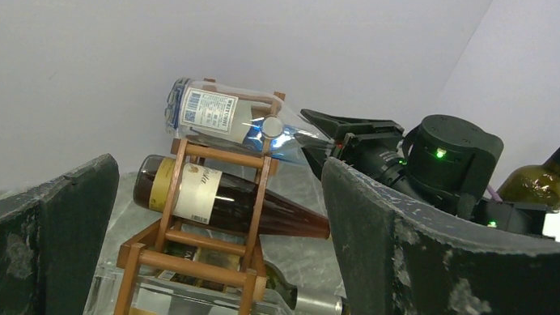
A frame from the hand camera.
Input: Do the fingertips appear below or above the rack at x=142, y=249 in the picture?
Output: Above
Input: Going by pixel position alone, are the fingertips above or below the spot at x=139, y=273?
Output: Above
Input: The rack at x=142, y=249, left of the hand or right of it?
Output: Left
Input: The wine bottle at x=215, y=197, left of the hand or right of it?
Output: Left
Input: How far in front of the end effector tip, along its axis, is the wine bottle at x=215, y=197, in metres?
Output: 0.124 m
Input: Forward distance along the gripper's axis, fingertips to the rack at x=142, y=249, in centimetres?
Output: 2.6 cm
